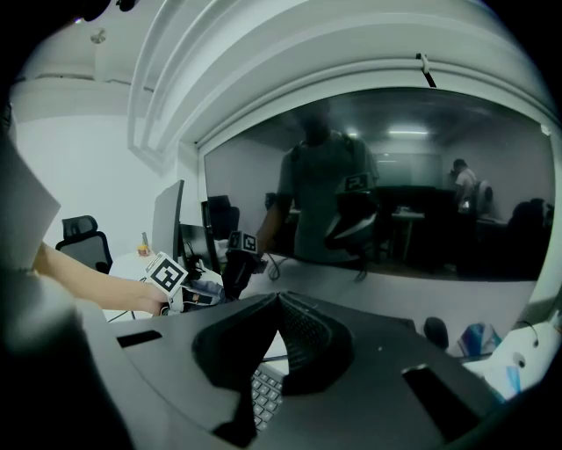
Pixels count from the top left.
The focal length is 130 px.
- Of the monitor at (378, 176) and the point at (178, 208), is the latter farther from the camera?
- yes
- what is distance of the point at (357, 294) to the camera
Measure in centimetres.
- 13.7cm
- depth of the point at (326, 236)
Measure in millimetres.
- 147mm
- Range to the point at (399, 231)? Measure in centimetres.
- 10.7cm
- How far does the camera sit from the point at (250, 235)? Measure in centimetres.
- 21.5cm
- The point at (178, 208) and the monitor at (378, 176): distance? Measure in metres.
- 0.476m
